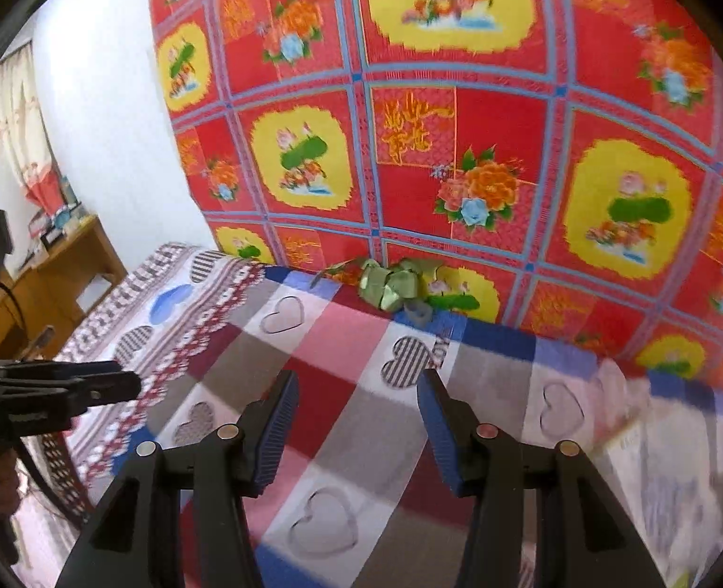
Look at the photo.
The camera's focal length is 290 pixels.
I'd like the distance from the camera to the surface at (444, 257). 25.9 cm.
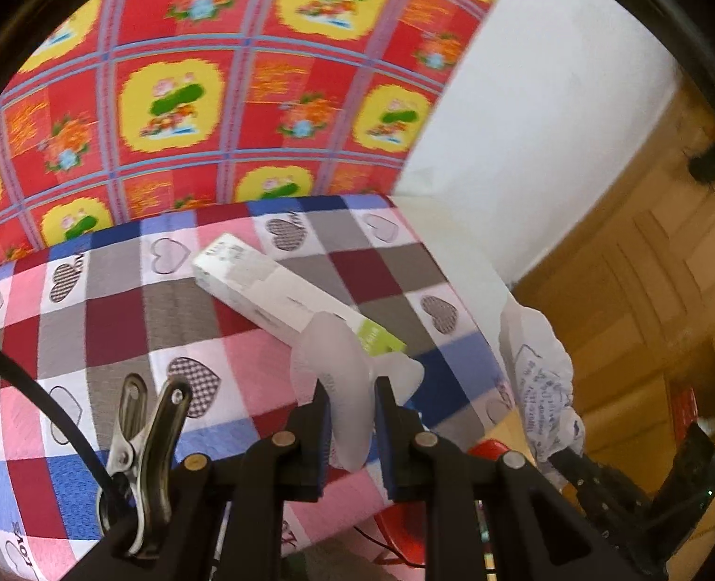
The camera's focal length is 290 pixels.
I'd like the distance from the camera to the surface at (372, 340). 25.1 cm.
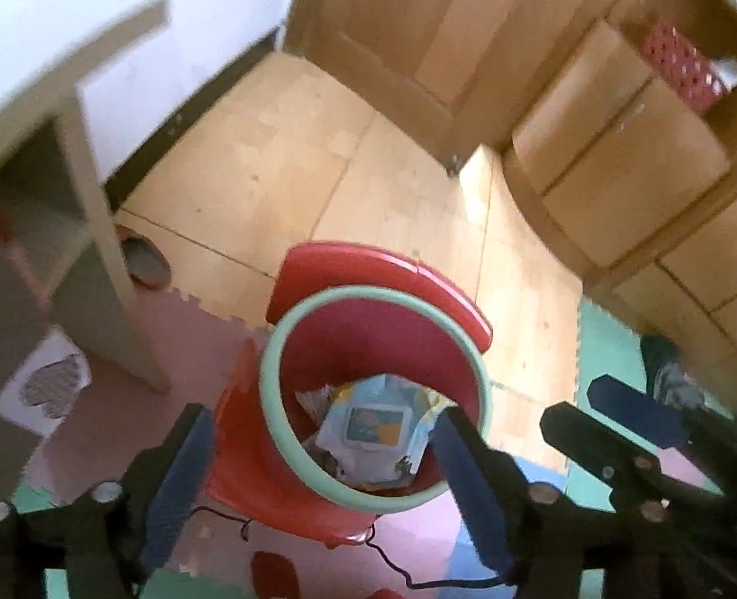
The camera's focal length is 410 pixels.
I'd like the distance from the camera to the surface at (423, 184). 129.1 cm.
